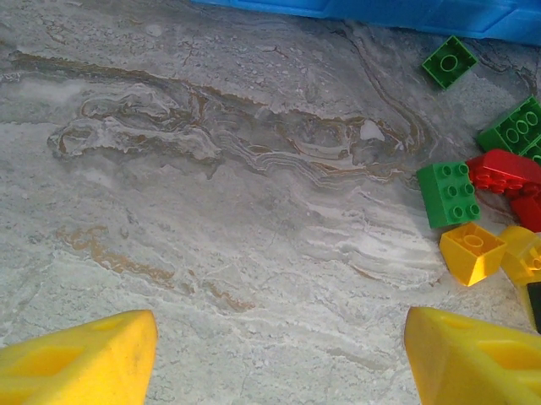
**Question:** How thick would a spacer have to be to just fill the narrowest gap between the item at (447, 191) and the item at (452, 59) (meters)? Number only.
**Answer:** 0.074

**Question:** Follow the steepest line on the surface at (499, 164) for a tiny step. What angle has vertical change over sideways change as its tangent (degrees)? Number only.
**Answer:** 2

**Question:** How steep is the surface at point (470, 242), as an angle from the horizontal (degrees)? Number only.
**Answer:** 46

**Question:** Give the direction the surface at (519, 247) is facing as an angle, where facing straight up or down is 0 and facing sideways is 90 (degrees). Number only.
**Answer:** 61

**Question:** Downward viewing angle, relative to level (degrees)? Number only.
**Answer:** 71

